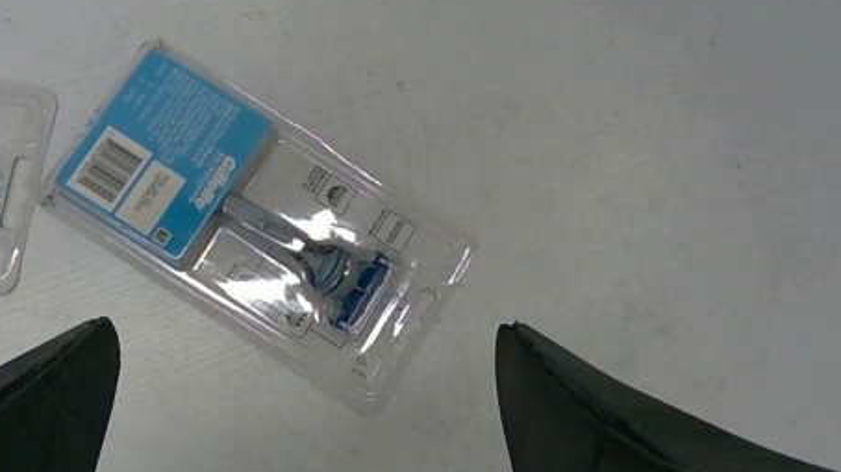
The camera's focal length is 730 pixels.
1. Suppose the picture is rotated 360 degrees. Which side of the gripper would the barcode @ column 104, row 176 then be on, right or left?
Left.
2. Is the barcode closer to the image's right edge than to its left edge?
No.
